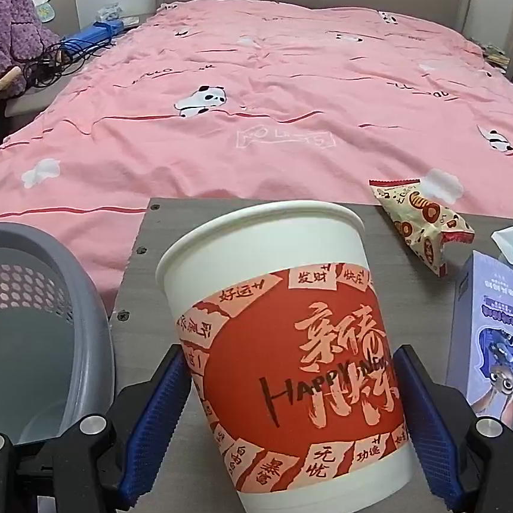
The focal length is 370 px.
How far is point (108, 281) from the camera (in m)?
0.353
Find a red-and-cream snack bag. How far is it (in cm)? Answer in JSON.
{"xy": [426, 223], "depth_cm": 25.3}
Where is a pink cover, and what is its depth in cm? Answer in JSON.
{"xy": [313, 101], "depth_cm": 59.7}
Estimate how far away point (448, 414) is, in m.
0.079
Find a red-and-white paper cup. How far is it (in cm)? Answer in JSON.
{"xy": [270, 290], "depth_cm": 8.9}
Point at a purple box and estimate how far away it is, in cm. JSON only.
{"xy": [489, 360], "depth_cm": 17.8}
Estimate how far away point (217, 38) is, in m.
0.954
